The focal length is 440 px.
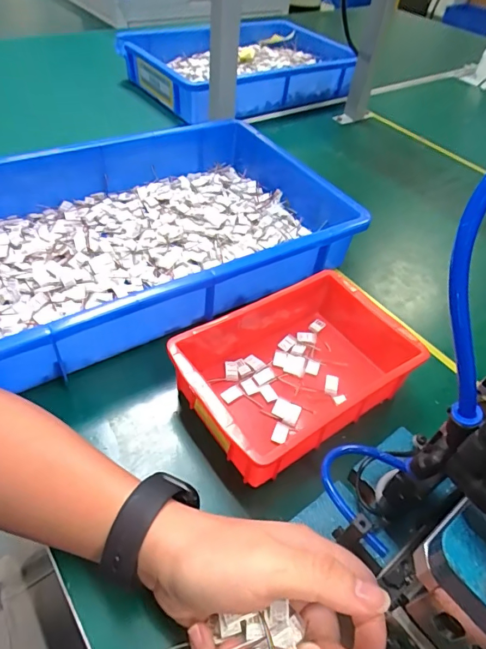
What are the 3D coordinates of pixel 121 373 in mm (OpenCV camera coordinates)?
(-117, 47, 420)

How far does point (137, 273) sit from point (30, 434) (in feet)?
0.778

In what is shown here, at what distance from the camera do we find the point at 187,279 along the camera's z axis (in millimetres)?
395

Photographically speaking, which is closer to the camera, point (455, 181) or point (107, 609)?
point (107, 609)

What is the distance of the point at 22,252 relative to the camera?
1.570 ft

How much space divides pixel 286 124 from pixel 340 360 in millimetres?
590

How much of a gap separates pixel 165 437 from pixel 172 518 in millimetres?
115

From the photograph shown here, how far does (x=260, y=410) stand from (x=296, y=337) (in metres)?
0.096

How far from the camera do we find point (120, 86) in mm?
880

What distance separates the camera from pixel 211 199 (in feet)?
1.930

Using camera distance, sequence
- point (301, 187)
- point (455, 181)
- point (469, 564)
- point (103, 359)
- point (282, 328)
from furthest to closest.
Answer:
point (455, 181)
point (301, 187)
point (282, 328)
point (103, 359)
point (469, 564)

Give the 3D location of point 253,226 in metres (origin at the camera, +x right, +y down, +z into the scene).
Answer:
(0.014, -0.124, 0.554)

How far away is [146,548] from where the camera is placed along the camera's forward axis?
24.8 centimetres

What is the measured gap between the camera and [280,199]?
60.6cm

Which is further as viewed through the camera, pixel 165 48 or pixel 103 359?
pixel 165 48

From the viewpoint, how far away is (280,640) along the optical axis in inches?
9.15

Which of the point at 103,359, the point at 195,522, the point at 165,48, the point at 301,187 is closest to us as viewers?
the point at 195,522

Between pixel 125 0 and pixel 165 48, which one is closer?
pixel 165 48

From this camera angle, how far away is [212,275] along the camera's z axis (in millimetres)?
402

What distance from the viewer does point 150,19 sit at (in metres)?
1.125

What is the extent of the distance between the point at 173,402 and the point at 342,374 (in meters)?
0.163

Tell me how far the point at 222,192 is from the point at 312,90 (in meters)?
0.438

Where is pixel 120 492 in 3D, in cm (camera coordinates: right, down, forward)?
(-7.5, 10.3, 26.8)
